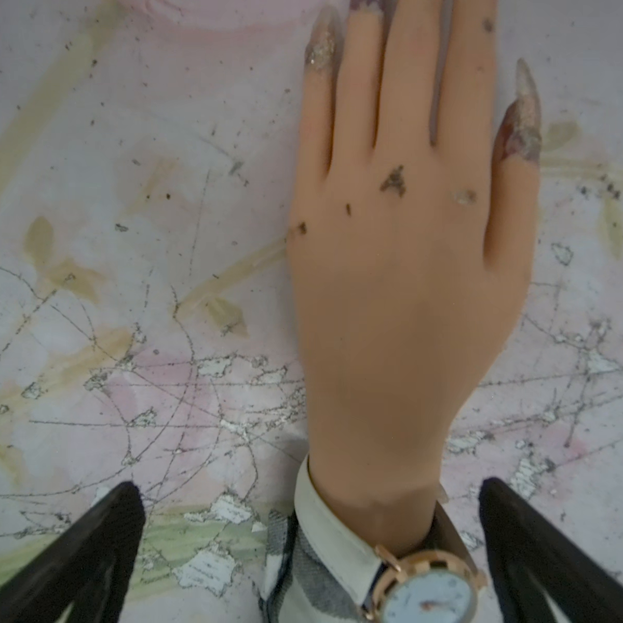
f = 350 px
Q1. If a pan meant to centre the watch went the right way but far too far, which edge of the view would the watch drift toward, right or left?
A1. left

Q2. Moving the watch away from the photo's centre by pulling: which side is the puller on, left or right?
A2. right

